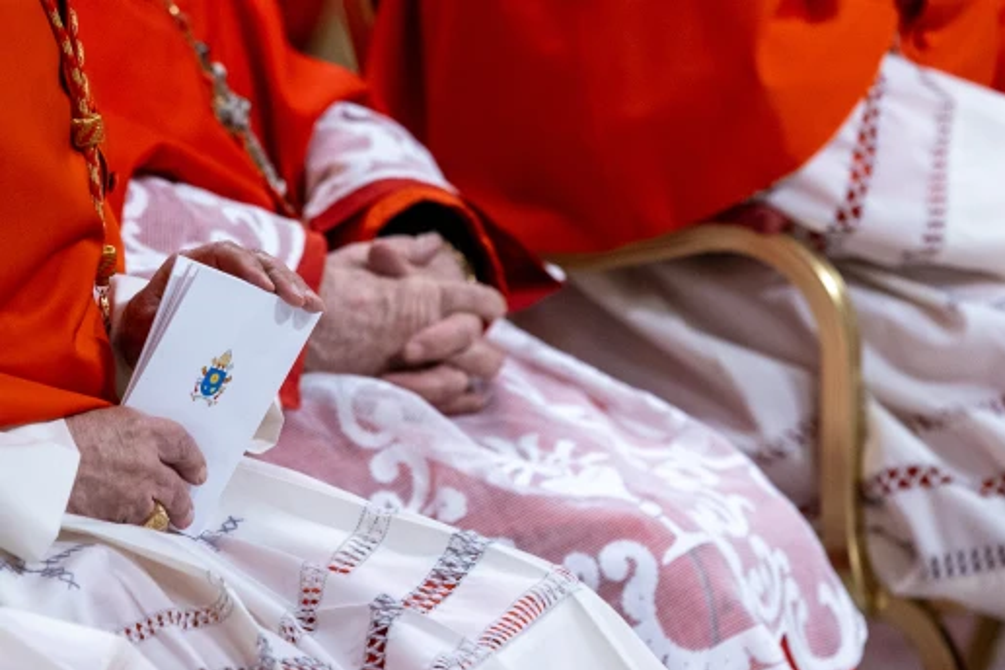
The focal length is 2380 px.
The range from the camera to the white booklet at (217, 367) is 145 centimetres.
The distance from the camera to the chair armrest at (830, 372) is 194 centimetres.
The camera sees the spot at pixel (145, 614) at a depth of 138 centimetres.
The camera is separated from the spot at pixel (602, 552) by 160 centimetres.
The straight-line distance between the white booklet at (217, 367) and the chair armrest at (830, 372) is 65 centimetres.
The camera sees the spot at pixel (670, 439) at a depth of 180 centimetres.
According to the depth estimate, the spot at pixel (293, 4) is 205 centimetres from the camera.
